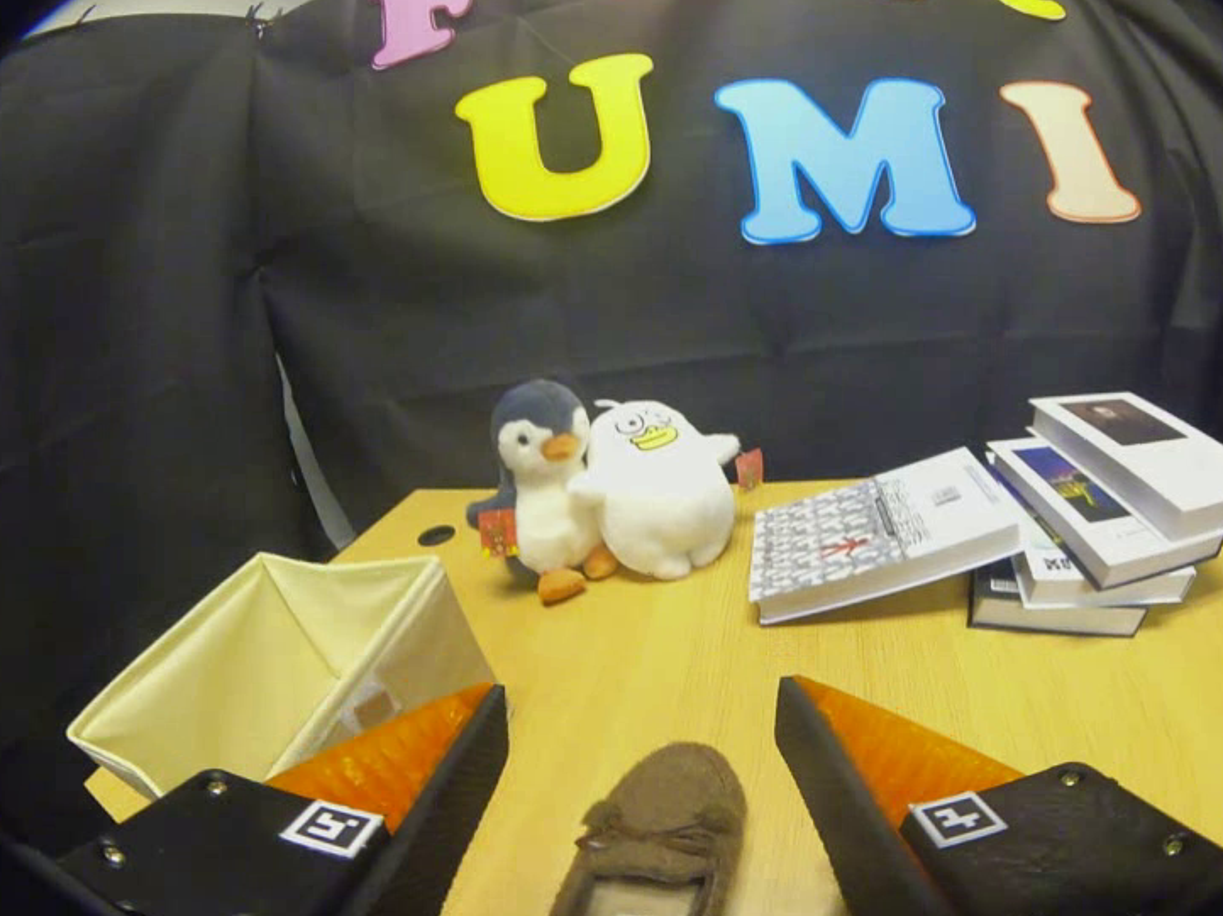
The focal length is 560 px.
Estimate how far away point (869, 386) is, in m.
0.758
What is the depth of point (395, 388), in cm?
92.8
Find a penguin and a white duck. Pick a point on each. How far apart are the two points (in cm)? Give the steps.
Penguin: at (541, 486), depth: about 54.8 cm
White duck: at (651, 486), depth: about 53.6 cm
Difference in the image plane: about 10.9 cm
Depth difference = 54.8 - 53.6 = 1.2 cm
Straight-line distance = sqrt(difference in the image plane^2 + depth difference^2) = sqrt(10.9^2 + 1.2^2) = 11.0 cm
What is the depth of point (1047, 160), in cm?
52.7
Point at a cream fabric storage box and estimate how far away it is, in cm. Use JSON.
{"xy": [287, 664], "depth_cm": 38.8}
